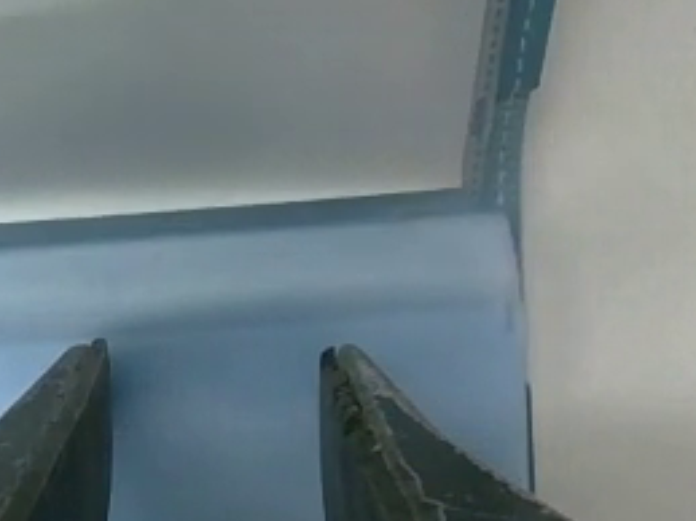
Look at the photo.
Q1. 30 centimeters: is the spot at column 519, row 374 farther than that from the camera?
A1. no

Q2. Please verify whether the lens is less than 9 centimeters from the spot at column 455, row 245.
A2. no

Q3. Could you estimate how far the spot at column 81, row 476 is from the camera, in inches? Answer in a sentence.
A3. In camera coordinates, the spot at column 81, row 476 has a depth of 4.5 inches.

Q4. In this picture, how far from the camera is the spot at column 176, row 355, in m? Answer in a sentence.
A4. The spot at column 176, row 355 lies at roughly 0.154 meters from the camera.

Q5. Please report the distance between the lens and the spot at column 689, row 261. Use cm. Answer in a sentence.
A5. In this image, the depth of the spot at column 689, row 261 is roughly 16.9 centimeters.

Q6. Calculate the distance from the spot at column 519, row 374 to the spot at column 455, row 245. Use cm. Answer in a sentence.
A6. A straight line from the spot at column 519, row 374 to the spot at column 455, row 245 would be 2.0 centimeters long.

